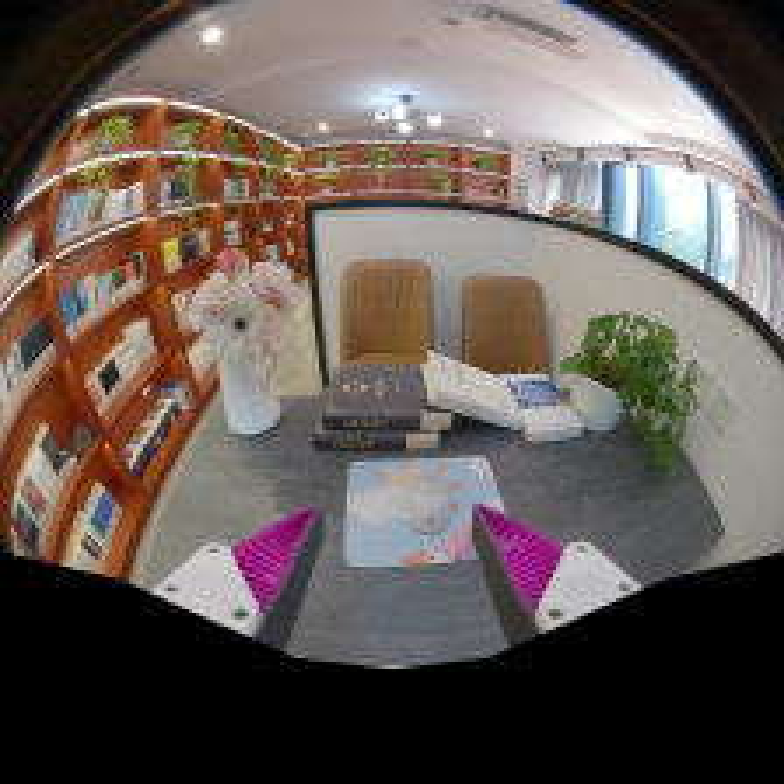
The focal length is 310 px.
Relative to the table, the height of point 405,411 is 63 millimetres.
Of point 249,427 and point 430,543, point 430,543 is lower.
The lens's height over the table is 422 millimetres.
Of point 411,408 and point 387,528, point 387,528 is lower.
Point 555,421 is 30 millimetres above the table.
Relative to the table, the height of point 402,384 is 66 millimetres.
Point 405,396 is 65 millimetres above the table.
